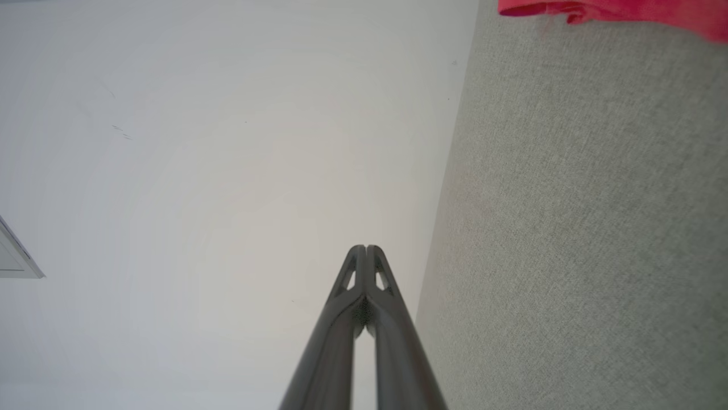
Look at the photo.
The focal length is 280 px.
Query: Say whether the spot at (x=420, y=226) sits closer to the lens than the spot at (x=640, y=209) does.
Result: No.
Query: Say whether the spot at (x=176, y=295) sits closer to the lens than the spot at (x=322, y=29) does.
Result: No.
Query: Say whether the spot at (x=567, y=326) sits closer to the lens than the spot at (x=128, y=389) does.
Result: Yes.
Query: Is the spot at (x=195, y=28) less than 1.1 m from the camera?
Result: Yes.
